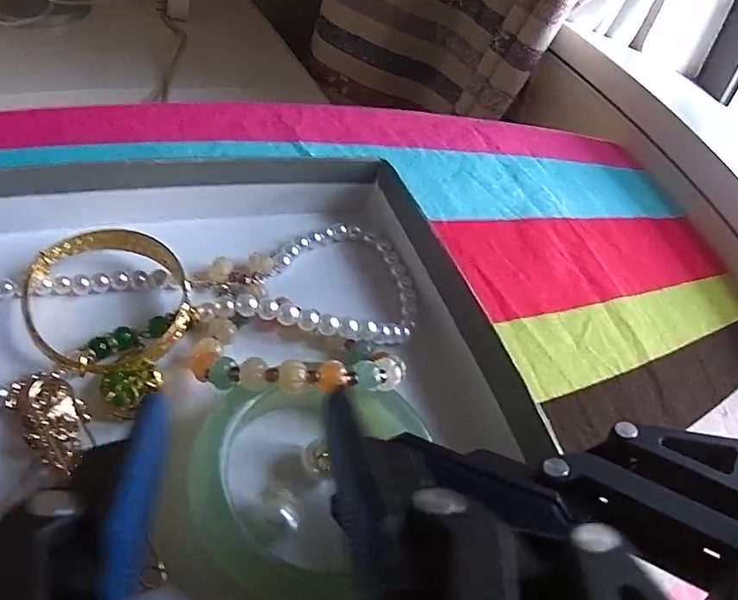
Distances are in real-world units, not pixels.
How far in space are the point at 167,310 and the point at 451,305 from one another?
10.9 cm

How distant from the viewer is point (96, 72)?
518 millimetres

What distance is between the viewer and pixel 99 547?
6.7 centimetres

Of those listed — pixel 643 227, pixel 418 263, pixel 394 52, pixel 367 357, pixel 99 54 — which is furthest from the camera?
pixel 394 52

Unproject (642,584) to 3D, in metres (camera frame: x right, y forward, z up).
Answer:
(0.045, 0.066, -0.043)

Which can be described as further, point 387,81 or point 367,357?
point 387,81

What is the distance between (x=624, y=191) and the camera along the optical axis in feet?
1.351

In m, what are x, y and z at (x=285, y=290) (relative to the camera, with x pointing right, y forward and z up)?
(-0.033, 0.209, 0.004)

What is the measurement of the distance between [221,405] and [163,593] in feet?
0.190

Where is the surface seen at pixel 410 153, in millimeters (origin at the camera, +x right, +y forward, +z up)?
(27, 319, 88)

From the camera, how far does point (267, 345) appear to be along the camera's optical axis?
19.0 centimetres

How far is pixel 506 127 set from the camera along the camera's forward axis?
39.9 centimetres

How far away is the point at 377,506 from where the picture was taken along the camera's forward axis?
0.276ft

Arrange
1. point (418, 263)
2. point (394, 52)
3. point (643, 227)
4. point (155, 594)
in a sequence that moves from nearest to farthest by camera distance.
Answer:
point (155, 594) < point (418, 263) < point (643, 227) < point (394, 52)

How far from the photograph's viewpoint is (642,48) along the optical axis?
24.79 inches

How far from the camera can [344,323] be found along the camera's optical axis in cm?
18.8

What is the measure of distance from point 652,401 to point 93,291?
0.272 meters

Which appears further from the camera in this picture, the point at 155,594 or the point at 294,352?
the point at 294,352

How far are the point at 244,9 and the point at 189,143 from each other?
649mm

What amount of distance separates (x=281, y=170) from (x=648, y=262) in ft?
0.897

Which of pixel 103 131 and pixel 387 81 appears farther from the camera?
pixel 387 81

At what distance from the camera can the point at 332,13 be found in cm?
66.7

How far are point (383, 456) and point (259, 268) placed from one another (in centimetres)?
12.2
